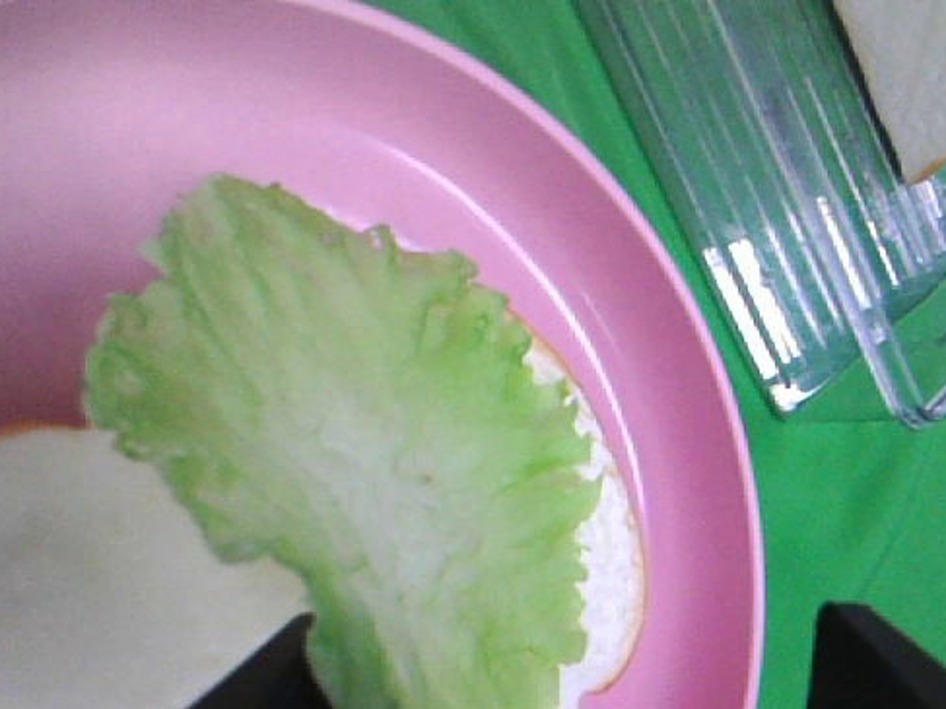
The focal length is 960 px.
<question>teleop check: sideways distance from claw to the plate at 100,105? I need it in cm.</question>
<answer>8.0 to the left</answer>
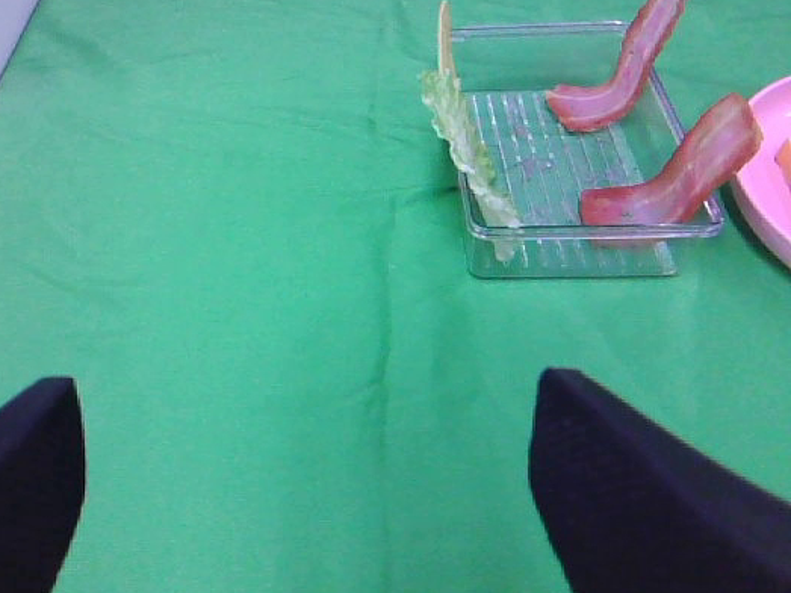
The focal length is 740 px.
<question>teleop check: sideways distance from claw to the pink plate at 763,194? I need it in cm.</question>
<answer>28.3 to the right</answer>
